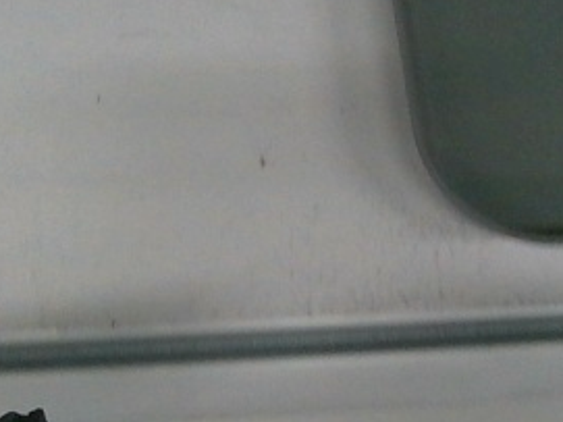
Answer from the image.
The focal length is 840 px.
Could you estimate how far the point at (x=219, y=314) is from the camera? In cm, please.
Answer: About 18.3 cm.
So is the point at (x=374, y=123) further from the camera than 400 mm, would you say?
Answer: Nope
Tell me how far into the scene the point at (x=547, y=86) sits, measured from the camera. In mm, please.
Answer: Roughly 205 mm.
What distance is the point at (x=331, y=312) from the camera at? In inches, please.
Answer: The depth is 7.2 in.
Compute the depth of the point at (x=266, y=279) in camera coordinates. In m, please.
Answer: Around 0.186 m.
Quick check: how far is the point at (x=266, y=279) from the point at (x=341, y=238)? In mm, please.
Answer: approx 20 mm
